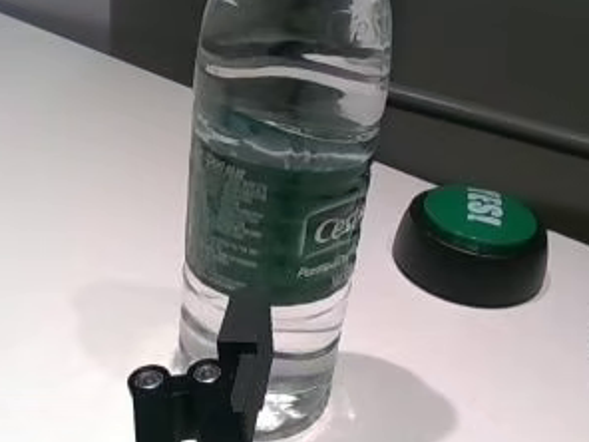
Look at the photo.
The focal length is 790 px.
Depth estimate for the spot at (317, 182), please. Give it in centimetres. 24.9 centimetres from the camera.
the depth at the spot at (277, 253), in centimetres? I'd estimate 26.1 centimetres.
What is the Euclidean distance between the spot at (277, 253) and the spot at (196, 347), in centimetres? Estimated: 5.5 centimetres.
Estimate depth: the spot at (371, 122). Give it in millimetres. Approximately 250 millimetres.
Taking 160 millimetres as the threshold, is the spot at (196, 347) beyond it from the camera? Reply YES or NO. YES.
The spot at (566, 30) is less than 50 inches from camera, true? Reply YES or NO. YES.
